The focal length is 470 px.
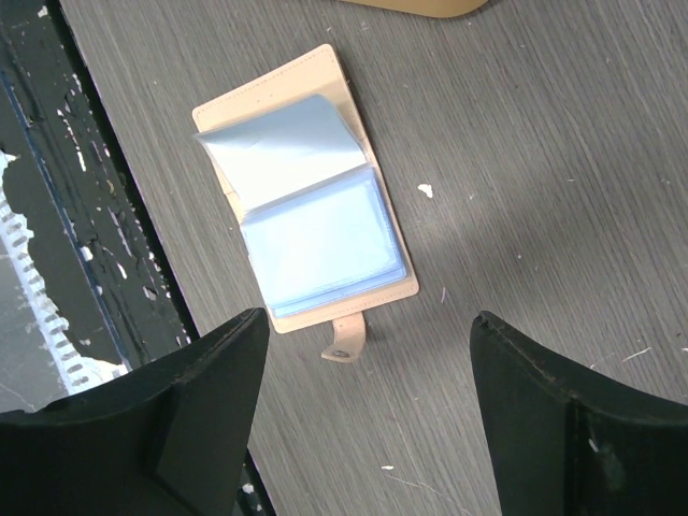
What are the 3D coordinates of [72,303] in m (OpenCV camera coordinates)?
(-0.210, 0.036, 0.373)

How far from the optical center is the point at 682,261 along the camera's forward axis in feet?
0.78

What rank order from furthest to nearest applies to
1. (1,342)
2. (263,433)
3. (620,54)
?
(1,342) > (263,433) > (620,54)

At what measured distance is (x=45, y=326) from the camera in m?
0.38

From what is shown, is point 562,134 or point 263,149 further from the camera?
point 263,149

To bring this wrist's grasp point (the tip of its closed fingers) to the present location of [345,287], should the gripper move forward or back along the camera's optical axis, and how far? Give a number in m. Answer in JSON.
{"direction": "forward", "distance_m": 0.141}

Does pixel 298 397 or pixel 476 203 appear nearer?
pixel 476 203

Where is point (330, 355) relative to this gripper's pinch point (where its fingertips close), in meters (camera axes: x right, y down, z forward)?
(-0.015, 0.040, 0.139)

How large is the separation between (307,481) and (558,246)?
0.23 meters

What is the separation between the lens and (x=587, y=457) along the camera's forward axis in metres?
0.07

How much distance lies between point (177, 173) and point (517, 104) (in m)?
0.23

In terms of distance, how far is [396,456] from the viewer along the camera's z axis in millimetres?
304

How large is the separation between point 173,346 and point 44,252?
13.1 centimetres

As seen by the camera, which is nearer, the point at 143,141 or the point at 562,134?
the point at 562,134

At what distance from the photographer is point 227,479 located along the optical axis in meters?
0.11

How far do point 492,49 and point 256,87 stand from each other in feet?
0.47

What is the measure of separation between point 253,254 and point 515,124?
0.18 metres

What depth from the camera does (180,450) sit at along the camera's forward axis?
0.280 feet

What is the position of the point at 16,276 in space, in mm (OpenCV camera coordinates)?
(-262, 15, 388)

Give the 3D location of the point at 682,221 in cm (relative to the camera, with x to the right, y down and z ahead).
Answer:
(18.2, -1.9, 23.7)

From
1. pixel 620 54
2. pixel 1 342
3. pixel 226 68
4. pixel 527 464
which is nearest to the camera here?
pixel 527 464

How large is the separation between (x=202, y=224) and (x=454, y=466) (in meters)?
0.23

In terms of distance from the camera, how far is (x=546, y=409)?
8.2cm

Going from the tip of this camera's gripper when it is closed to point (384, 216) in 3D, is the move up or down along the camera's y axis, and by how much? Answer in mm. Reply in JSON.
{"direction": "up", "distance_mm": 45}

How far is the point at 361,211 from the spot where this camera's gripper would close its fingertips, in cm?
14.2

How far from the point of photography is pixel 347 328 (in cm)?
30.1

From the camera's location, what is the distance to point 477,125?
26.6cm
